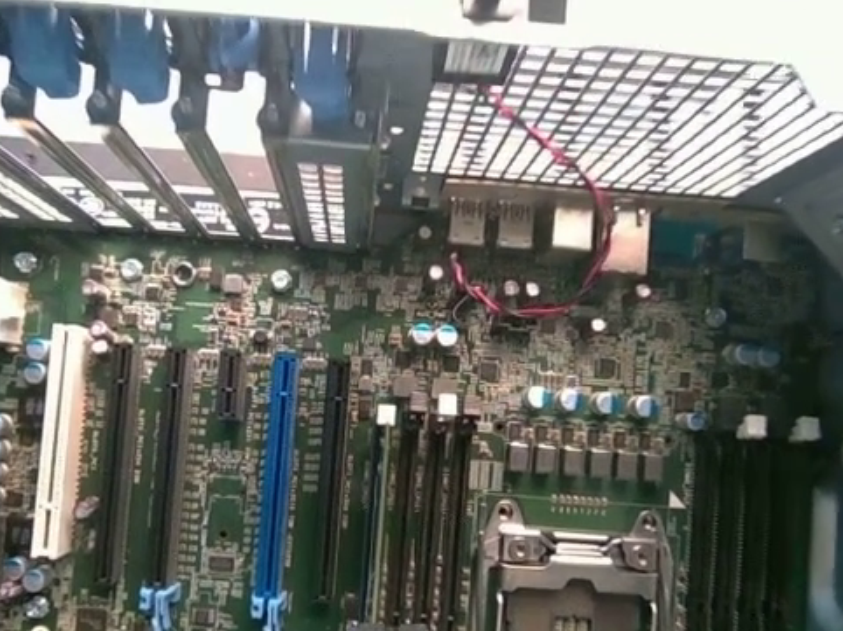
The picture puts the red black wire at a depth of 234 mm.
